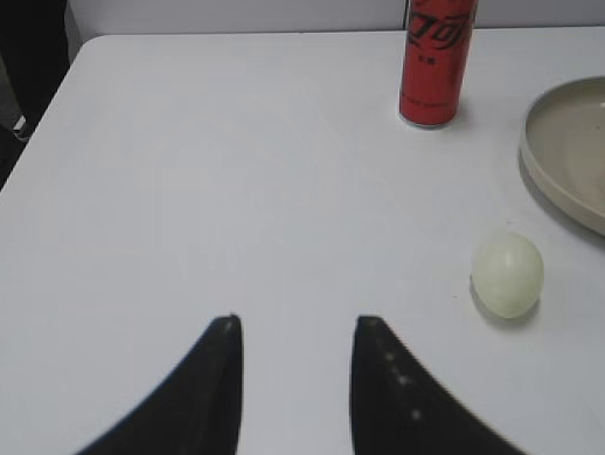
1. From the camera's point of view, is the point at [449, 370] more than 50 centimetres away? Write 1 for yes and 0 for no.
0
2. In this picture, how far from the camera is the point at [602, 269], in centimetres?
approximately 40.4 centimetres
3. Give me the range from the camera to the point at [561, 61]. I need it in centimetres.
approximately 57.5 centimetres
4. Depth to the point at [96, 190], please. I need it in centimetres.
approximately 48.5 centimetres
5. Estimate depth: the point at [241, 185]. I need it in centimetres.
approximately 47.8 centimetres
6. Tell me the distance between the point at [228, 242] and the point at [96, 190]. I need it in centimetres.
approximately 13.5 centimetres
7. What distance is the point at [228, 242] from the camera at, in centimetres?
approximately 43.8 centimetres
